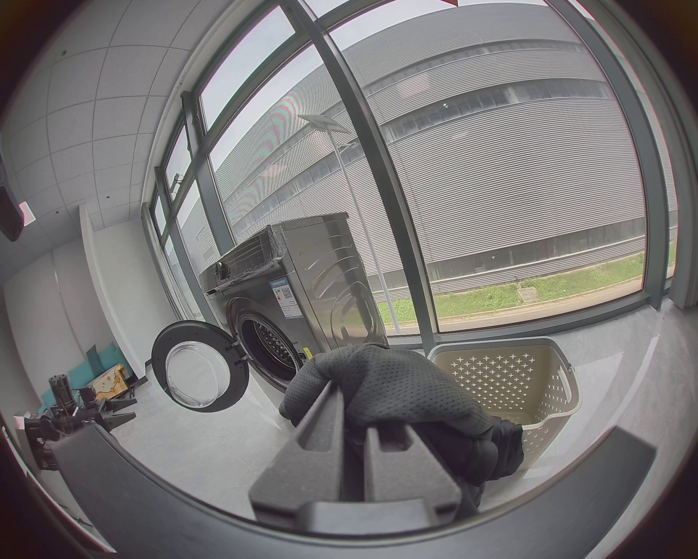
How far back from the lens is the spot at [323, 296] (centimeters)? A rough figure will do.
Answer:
52 cm.
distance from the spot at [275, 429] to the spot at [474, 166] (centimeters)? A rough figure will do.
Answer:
155 cm.
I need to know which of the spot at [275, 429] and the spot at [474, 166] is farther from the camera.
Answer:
The spot at [275, 429].
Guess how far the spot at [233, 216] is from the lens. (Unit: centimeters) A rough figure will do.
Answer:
147 cm.
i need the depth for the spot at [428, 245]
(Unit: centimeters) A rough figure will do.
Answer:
87 cm.
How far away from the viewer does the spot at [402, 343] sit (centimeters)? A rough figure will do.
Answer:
108 cm.
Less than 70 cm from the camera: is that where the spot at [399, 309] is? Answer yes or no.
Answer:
No.
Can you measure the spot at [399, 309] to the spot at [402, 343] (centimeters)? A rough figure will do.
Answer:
23 cm.
